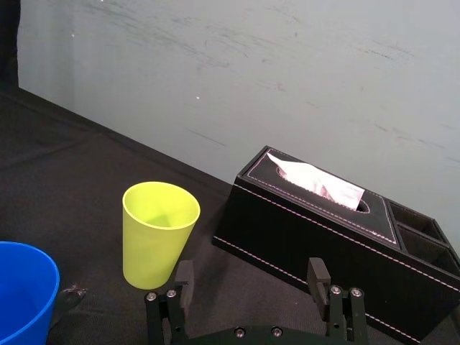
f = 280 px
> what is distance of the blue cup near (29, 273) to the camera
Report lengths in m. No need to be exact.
0.16 m.
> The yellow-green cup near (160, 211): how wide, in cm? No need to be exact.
5 cm.
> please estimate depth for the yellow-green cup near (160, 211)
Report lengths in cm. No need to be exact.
27 cm.
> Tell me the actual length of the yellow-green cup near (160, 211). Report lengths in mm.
92 mm.
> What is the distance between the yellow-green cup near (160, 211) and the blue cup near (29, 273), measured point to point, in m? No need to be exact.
0.12 m.
